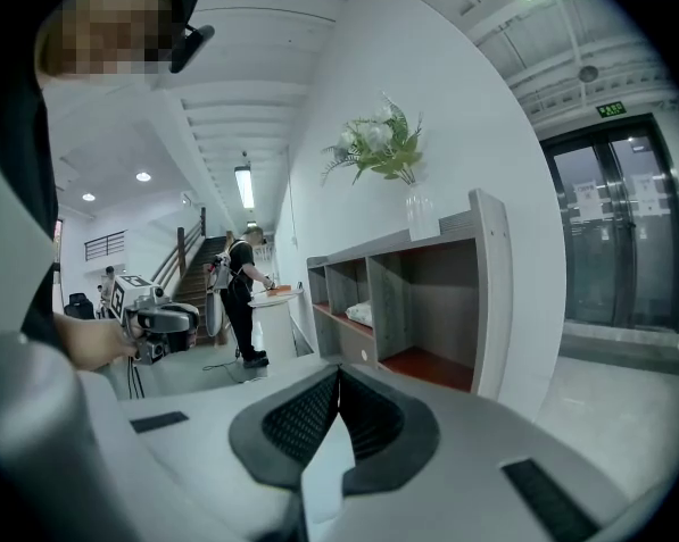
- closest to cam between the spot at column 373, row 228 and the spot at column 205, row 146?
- The spot at column 373, row 228.
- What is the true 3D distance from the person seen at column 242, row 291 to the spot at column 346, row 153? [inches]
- ~62.5 inches
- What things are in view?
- In view are people, a handheld device, a shelf unit, a vase of flowers, a staircase, ceiling lights, glass doors and a gripper.
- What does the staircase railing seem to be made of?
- The railing seems to be made of dark wood posts with metal bars.
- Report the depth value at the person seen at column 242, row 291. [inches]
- The camera is 59.7 inches from the person seen at column 242, row 291.
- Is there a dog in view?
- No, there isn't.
